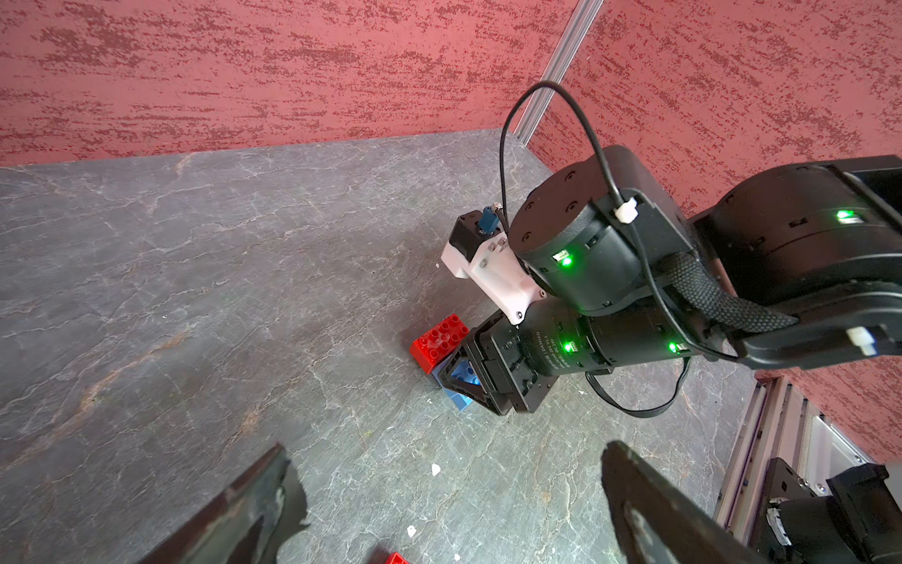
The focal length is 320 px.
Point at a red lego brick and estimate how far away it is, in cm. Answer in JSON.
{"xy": [430, 349], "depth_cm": 32.6}
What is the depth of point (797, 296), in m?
0.139
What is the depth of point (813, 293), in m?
0.134
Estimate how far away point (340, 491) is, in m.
0.262
